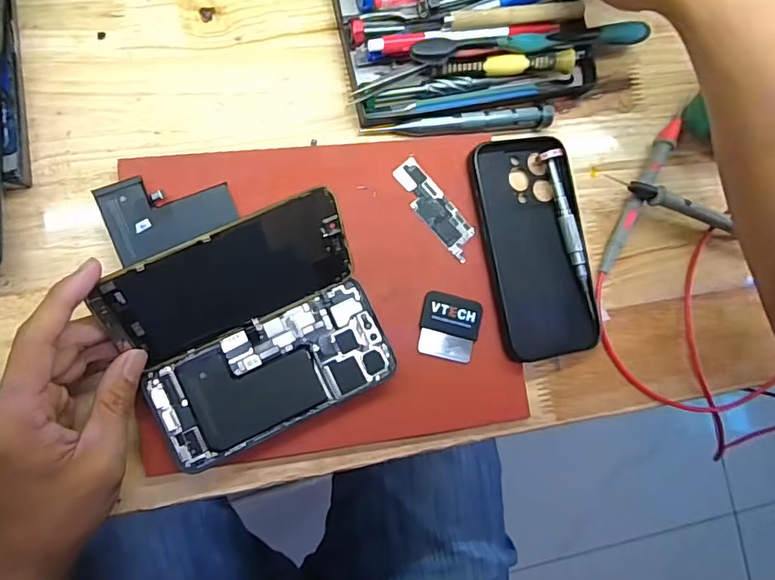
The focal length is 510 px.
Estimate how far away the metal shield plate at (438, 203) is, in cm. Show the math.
Opposite edges: (392, 173), (465, 258)
Real size parallel to the image plane ≈ 7.5 cm
Apparent size = √((465 - 392)² + (258 - 173)²) = 112 px
Distance from the camera = focal length · real size / apparent size = 510 · 7.5 / 112 = 34.2 cm
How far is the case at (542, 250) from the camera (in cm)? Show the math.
Opposite edges: (513, 138), (554, 357)
Real size parallel to the image plane ≈ 15.1 cm
Apparent size = √((554 - 513)² + (357 - 138)²) = 223 px
Distance from the camera = focal length · real size / apparent size = 510 · 15.1 / 223 = 34.5 cm
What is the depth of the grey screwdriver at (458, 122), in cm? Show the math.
Opposite edges: (363, 129), (553, 119)
Real size parallel to the image plane ≈ 13.0 cm
Apparent size = √((553 - 363)² + (129 - 119)²) = 190 px
Distance from the camera = focal length · real size / apparent size = 510 · 13.0 / 190 = 34.9 cm
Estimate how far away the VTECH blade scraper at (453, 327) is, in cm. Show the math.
Opposite edges: (455, 295), (441, 359)
Real size parallel to the image plane ≈ 4.3 cm
Apparent size = √((455 - 441)² + (359 - 295)²) = 66 px
Distance from the camera = focal length · real size / apparent size = 510 · 4.3 / 66 = 33.2 cm
